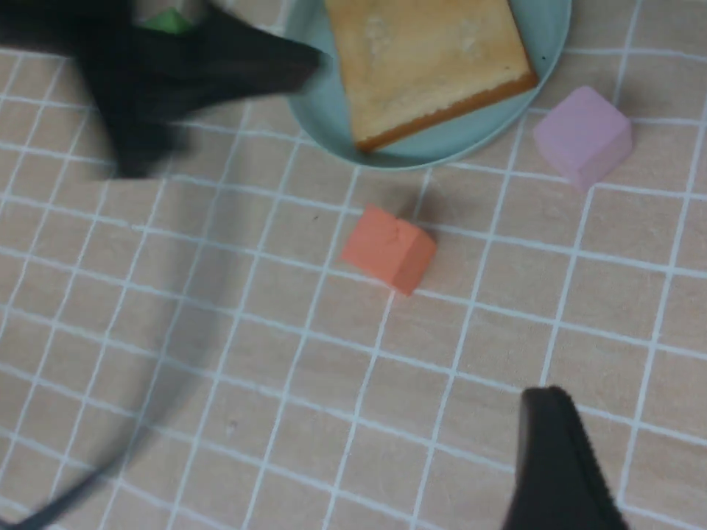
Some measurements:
**Question:** What's the camera's distance to the spot at pixel column 347, row 415? Measure in cm.
**Answer:** Approx. 38.0 centimeters

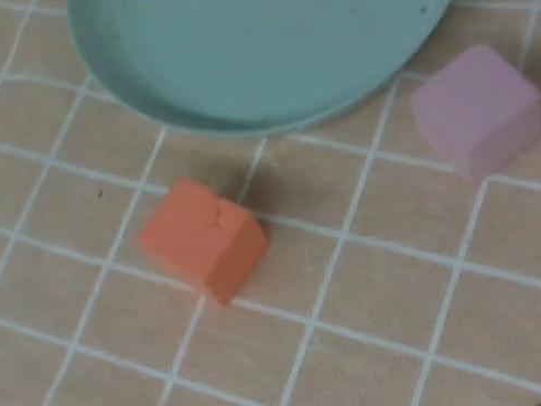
**Question:** What's the camera's distance to the spot at pixel column 540, row 228? Measure in cm.
**Answer:** Approx. 40.0 centimeters

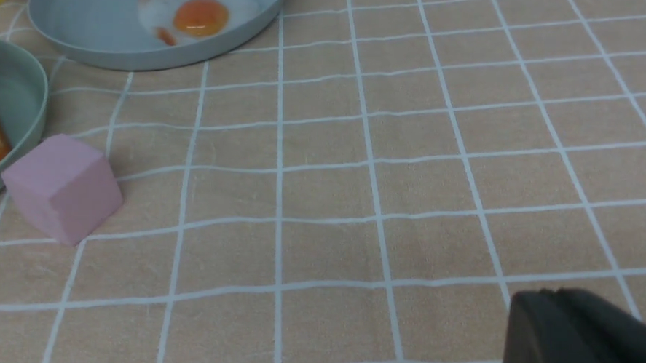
**Question:** What's the camera's distance to the spot at pixel column 289, row 227? Measure in cm.
**Answer:** Approx. 31.3 centimeters

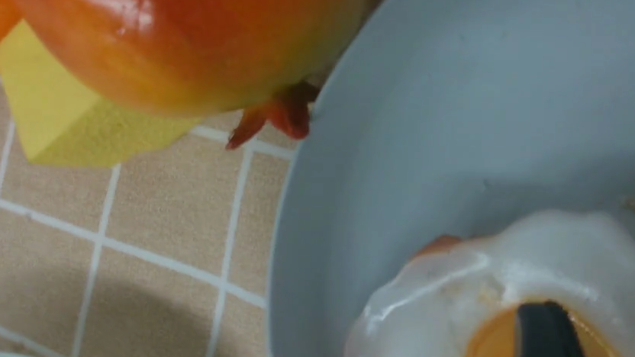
**Question:** What's the camera's distance to the spot at pixel column 454, row 127? Measure in cm.
**Answer:** Approx. 16.1 centimeters

